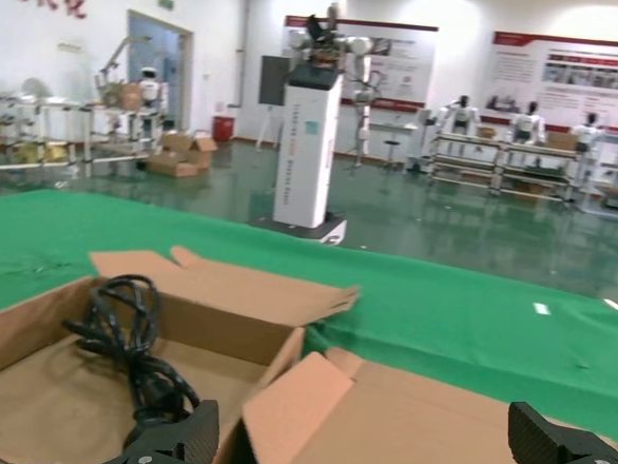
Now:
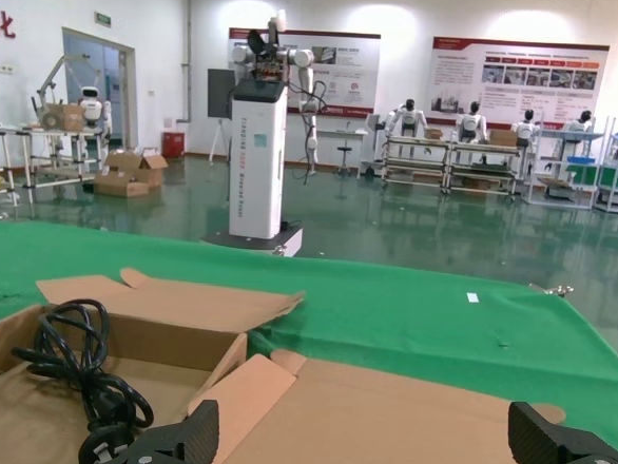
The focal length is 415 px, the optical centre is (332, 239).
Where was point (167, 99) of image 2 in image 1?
[220, 84]
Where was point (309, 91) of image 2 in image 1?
[364, 80]
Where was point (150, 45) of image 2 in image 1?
[208, 30]
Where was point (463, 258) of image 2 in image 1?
[507, 264]
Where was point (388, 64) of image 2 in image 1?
[444, 58]
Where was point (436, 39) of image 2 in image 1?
[496, 34]
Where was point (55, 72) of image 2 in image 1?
[118, 52]
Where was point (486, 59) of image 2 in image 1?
[549, 57]
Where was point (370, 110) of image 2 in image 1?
[422, 104]
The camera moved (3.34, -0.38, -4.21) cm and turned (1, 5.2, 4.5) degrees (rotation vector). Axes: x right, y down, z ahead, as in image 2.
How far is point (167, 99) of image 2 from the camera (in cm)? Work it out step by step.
Same point in image 1: (220, 84)
Lens distortion: small
With the camera's turn undone = (220, 84) rotated by (-1, -5.2, -4.5) degrees = (167, 99)
Disparity in x = 167 - 167 = 0 px, too small to triangulate
Depth ≈ 668.2 cm
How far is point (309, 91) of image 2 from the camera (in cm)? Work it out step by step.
Same point in image 1: (364, 80)
Lens distortion: small
With the camera's turn undone = (364, 80) rotated by (-1, -5.2, -4.5) degrees = (314, 88)
Disparity in x = 314 - 309 = 5 px, too small to triangulate
Depth ≈ 270.0 cm
